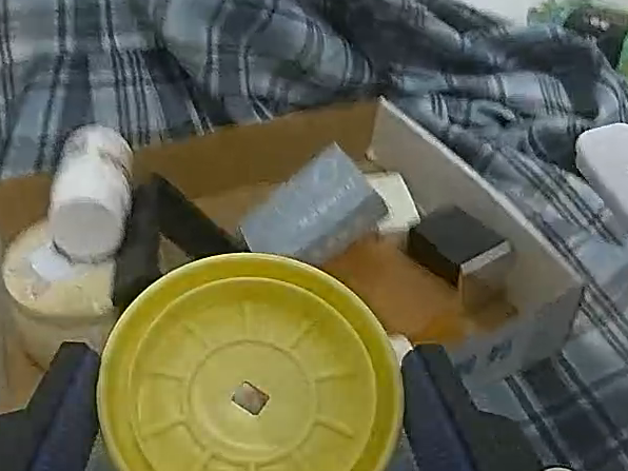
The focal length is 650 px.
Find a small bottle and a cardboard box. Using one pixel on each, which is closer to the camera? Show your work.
Small bottle: at (91, 182), depth ≈ 24.8 cm
Cardboard box: at (226, 168), depth ≈ 36.5 cm
Comparison: 24.8 < 36.5
Closer: small bottle
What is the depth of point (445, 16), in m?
0.39
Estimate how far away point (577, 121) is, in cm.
34.0
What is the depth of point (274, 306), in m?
0.13
